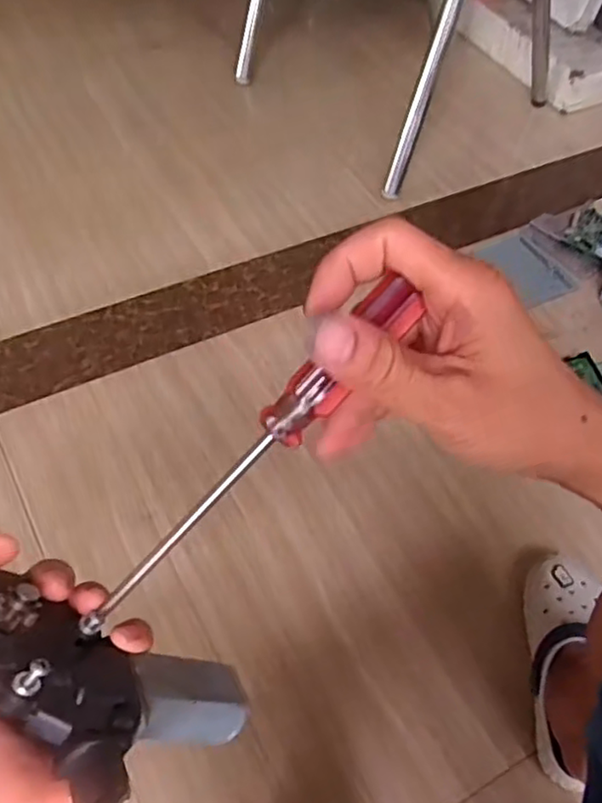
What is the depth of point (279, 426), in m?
0.271
